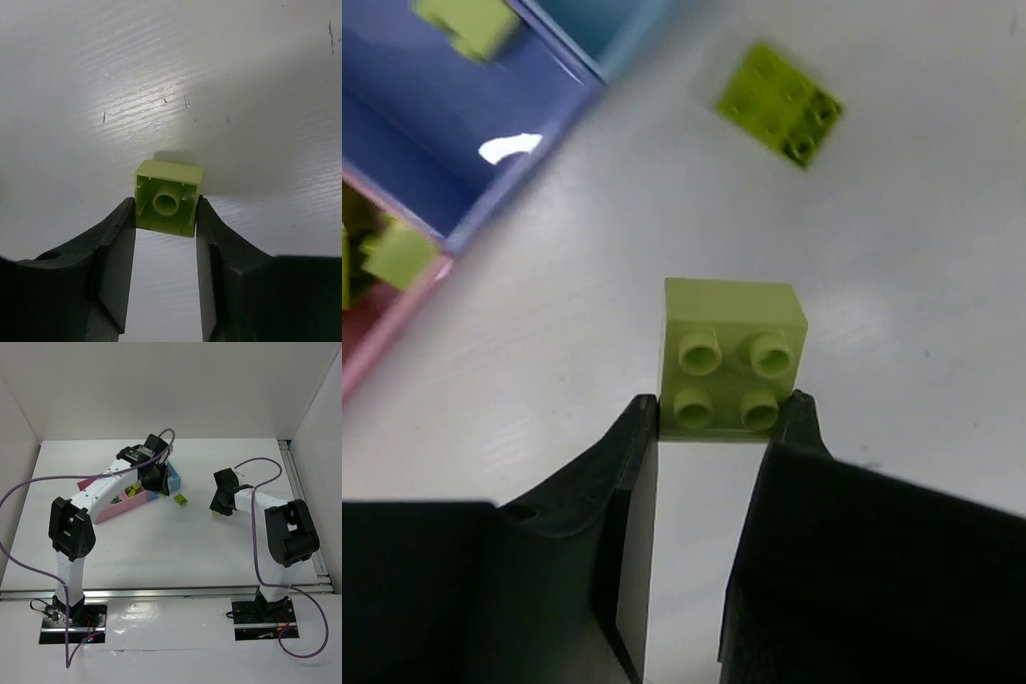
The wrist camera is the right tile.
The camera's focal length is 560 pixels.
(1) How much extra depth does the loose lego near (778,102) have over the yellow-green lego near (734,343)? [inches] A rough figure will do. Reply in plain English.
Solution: Something like 4 inches.
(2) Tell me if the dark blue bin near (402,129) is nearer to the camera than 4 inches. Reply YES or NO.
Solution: NO
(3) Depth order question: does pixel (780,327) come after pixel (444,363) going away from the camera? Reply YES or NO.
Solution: NO
